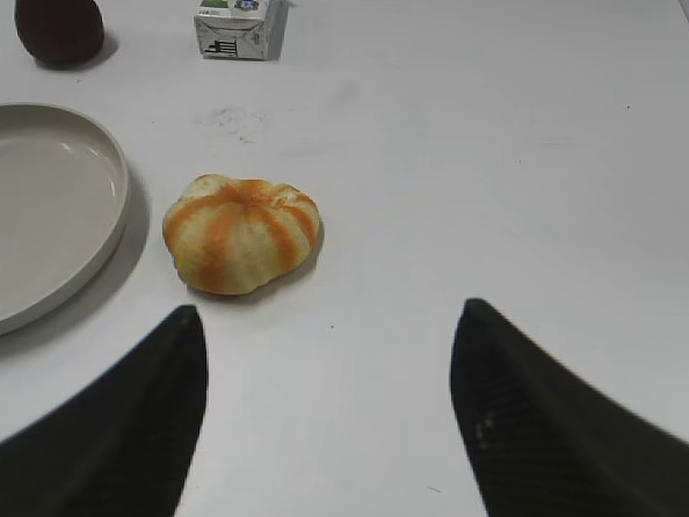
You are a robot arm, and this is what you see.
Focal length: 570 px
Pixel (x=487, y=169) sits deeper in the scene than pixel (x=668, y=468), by 15.6in.
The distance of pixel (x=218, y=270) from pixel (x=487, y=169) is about 9.3in.
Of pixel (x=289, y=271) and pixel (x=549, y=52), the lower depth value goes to pixel (x=289, y=271).
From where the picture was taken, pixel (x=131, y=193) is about 17.7in away.
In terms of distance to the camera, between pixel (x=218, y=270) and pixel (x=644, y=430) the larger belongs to pixel (x=218, y=270).
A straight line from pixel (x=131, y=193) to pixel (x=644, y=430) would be 17.0in long.
